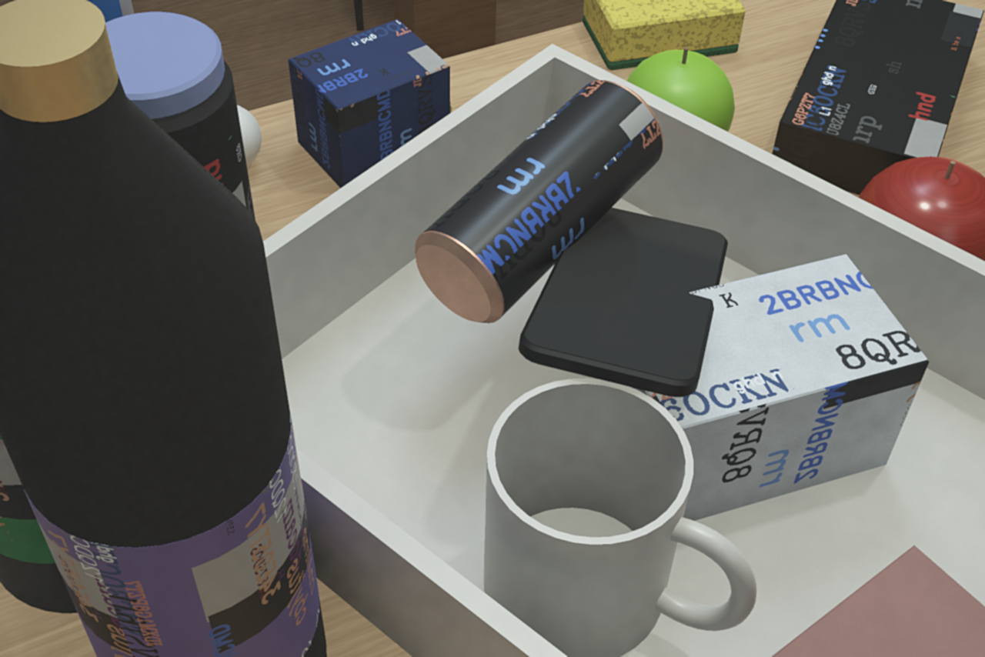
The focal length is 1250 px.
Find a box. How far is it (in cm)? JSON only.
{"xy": [877, 88], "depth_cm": 74.6}
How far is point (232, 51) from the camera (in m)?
2.39
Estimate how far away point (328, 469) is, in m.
0.59
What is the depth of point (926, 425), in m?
0.62
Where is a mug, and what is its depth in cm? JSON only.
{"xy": [594, 489], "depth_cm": 56.1}
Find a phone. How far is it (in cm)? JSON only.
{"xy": [629, 304], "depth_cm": 55.1}
